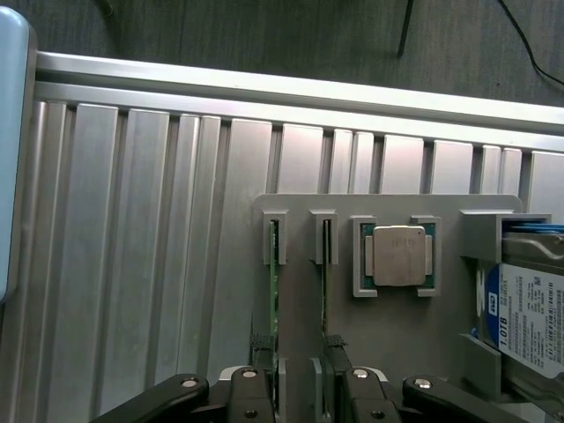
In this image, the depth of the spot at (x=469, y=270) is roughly 10.4 in.
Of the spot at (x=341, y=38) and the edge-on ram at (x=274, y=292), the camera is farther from the spot at (x=341, y=38).
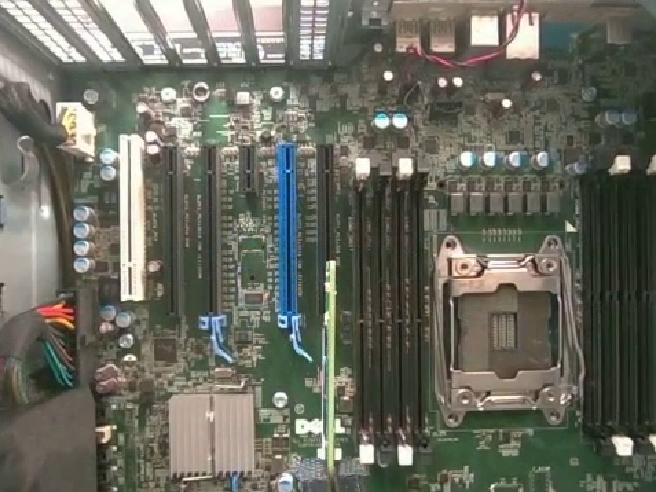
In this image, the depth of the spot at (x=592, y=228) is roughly 11.8 in.
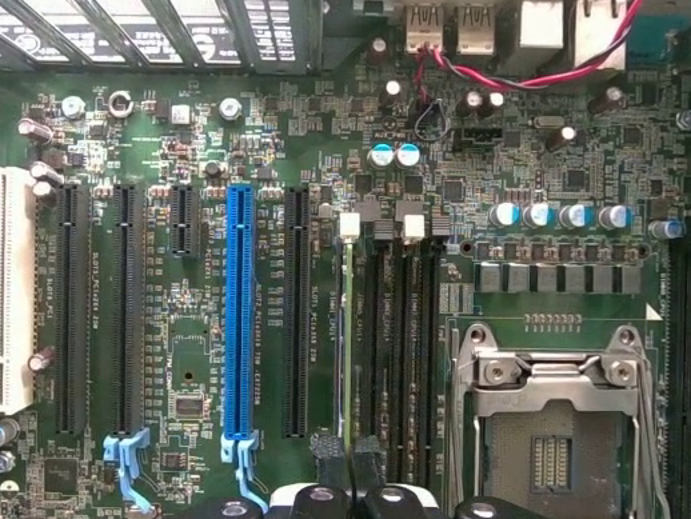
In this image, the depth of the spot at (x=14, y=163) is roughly 7.4 in.
